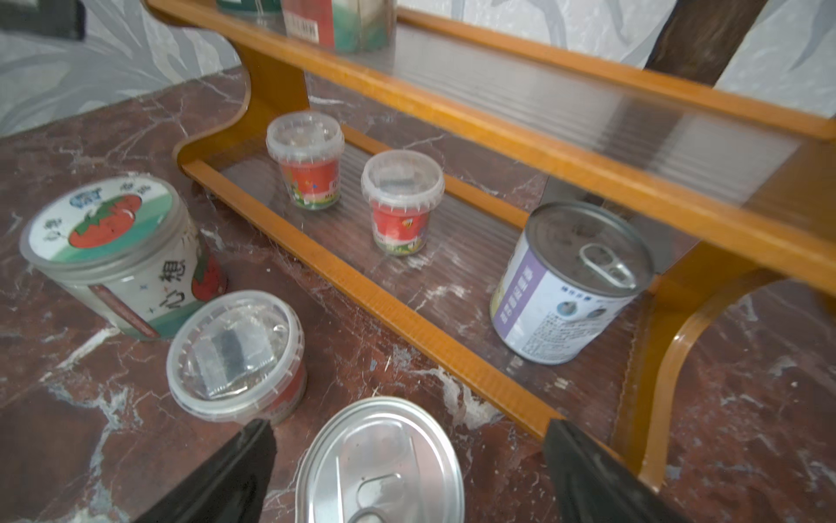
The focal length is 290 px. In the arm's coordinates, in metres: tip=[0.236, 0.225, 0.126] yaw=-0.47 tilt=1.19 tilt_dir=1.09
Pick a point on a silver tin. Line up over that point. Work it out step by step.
Silver tin: pixel (380, 462)
Spot straight below the gripper: (405, 468)
Offset right in the picture ≈ -0.012 m
Offset up in the picture ≈ 0.002 m
Picture right, in the arm's axes = (cos(yaw), sin(yaw)) = (cos(-0.47), sin(-0.47)) = (0.892, -0.453)
Picture up, in the arm's axes = (-sin(yaw), cos(yaw)) = (0.453, 0.892)
Move = offset right × picture right + offset up × picture up = -0.012 × (0.892, -0.453) + 0.002 × (0.453, 0.892) = (-0.010, 0.007) m
New position = tip + move = (0.236, 0.225) + (-0.010, 0.007) = (0.226, 0.232) m
Distance to move = √((-0.010)² + 0.007²) = 0.012 m
Lined up before moving (within 0.02 m)? 0.012 < 0.02, so yes
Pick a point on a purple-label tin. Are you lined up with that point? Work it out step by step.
Purple-label tin: pixel (569, 280)
Spot straight below the gripper: (405, 468)
Offset right in the picture ≈ 0.089 m
Offset up in the picture ≈ 0.077 m
Picture right, in the arm's axes = (cos(yaw), sin(yaw)) = (cos(-0.47), sin(-0.47)) = (0.892, -0.453)
Picture up, in the arm's axes = (-sin(yaw), cos(yaw)) = (0.453, 0.892)
Move = offset right × picture right + offset up × picture up = 0.089 × (0.892, -0.453) + 0.077 × (0.453, 0.892) = (0.114, 0.028) m
New position = tip + move = (0.236, 0.225) + (0.114, 0.028) = (0.350, 0.253) m
Distance to move = √(0.114² + 0.028²) = 0.117 m
Lined up (within 0.02 m)? 0.117 ≥ 0.02, so no
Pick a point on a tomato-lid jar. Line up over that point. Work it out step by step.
Tomato-lid jar: pixel (113, 253)
Spot straight below the gripper: (405, 468)
Offset right in the picture ≈ -0.175 m
Offset up in the picture ≈ 0.093 m
Picture right, in the arm's axes = (cos(yaw), sin(yaw)) = (cos(-0.47), sin(-0.47)) = (0.892, -0.453)
Picture up, in the arm's axes = (-sin(yaw), cos(yaw)) = (0.453, 0.892)
Move = offset right × picture right + offset up × picture up = -0.175 × (0.892, -0.453) + 0.093 × (0.453, 0.892) = (-0.114, 0.162) m
New position = tip + move = (0.236, 0.225) + (-0.114, 0.162) = (0.122, 0.387) m
Distance to move = √((-0.114)² + 0.162²) = 0.198 m
Lined up before moving (within 0.02 m)? 0.198 ≥ 0.02, so no
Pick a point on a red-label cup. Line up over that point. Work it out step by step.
Red-label cup: pixel (304, 162)
Spot straight below the gripper: (405, 468)
Offset right in the picture ≈ -0.093 m
Offset up in the picture ≈ 0.207 m
Picture right, in the arm's axes = (cos(yaw), sin(yaw)) = (cos(-0.47), sin(-0.47)) = (0.892, -0.453)
Picture up, in the arm's axes = (-sin(yaw), cos(yaw)) = (0.453, 0.892)
Move = offset right × picture right + offset up × picture up = -0.093 × (0.892, -0.453) + 0.207 × (0.453, 0.892) = (0.011, 0.227) m
New position = tip + move = (0.236, 0.225) + (0.011, 0.227) = (0.247, 0.452) m
Distance to move = √(0.011² + 0.227²) = 0.227 m
Lined up before moving (within 0.02 m)? 0.227 ≥ 0.02, so no
